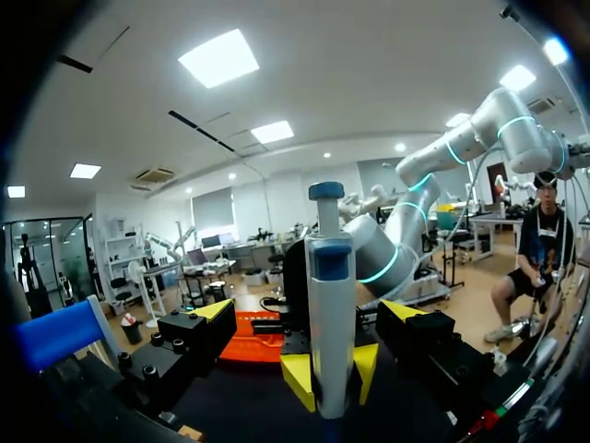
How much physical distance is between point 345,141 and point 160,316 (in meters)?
4.538

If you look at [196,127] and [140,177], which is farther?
[140,177]

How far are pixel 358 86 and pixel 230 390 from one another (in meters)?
2.761

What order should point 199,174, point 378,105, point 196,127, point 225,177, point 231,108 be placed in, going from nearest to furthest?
1. point 231,108
2. point 196,127
3. point 378,105
4. point 199,174
5. point 225,177

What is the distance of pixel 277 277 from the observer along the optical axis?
11.483 feet

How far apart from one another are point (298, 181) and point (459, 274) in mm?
4217

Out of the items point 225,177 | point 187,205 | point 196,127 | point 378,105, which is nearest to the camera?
point 196,127

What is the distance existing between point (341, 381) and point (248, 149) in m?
3.856

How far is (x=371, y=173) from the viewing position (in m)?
5.075

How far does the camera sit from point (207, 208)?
207.61 inches

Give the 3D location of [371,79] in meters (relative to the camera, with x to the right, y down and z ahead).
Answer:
(0.802, -1.793, 1.707)

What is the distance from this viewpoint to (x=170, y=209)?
490.2 centimetres

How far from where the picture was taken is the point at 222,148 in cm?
302.7

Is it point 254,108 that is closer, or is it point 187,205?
point 254,108

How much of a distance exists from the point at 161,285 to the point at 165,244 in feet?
8.521

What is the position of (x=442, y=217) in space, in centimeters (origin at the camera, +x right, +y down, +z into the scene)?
(176.3, -17.5, 205.9)

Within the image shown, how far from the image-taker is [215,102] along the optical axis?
1734mm

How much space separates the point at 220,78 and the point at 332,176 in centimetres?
415.3

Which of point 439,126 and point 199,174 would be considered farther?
point 199,174

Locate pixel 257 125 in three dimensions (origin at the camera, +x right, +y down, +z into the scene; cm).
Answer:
(-69.9, -157.3, 257.7)

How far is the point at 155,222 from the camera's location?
4256 mm

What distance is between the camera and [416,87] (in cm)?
174.3

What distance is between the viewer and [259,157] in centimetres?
364.6
